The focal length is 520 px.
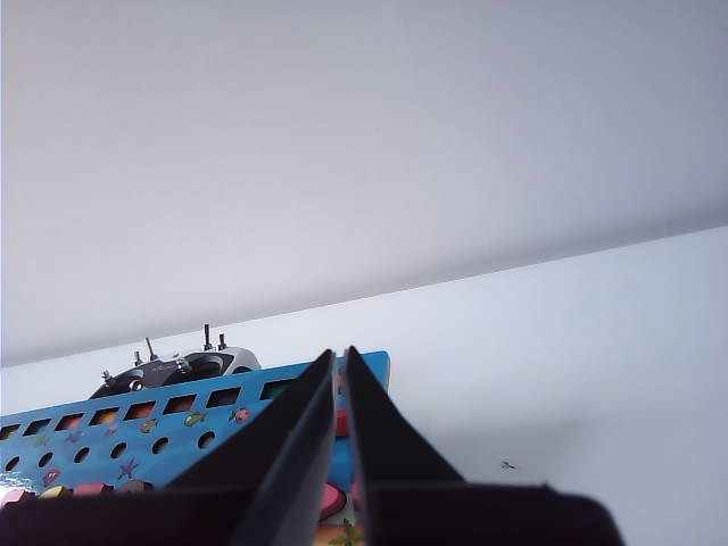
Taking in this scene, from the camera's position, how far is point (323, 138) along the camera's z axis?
0.585 m

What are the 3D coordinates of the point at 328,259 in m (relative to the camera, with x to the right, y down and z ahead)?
(-0.054, -0.014, 0.654)

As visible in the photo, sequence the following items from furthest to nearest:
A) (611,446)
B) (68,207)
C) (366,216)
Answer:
1. (68,207)
2. (366,216)
3. (611,446)

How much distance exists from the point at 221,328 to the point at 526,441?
0.487 meters

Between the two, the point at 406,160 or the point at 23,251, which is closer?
the point at 406,160

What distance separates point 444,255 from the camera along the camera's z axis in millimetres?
609

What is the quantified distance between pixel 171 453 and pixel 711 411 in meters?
0.328

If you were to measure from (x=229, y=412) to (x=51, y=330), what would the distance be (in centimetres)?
63.0

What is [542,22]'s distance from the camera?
48.3cm

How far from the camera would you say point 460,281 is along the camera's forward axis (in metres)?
0.575

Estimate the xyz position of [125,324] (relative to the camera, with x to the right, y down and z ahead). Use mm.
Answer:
(-372, 81, 789)

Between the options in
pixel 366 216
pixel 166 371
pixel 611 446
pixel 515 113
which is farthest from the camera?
pixel 366 216

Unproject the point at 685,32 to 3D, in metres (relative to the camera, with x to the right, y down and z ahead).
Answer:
(0.279, -0.212, 0.459)

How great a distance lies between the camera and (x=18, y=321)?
32.96 inches

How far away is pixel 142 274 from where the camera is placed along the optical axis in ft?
2.417

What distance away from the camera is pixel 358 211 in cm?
61.4

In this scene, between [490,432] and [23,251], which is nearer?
[490,432]

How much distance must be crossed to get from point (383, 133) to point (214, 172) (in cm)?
22.1

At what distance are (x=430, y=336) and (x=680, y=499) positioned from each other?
0.844 ft

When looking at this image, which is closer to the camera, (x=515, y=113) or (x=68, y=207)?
(x=515, y=113)

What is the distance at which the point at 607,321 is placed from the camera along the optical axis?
40.5 centimetres

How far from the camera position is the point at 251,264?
2.252 ft

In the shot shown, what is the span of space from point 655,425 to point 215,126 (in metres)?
0.532
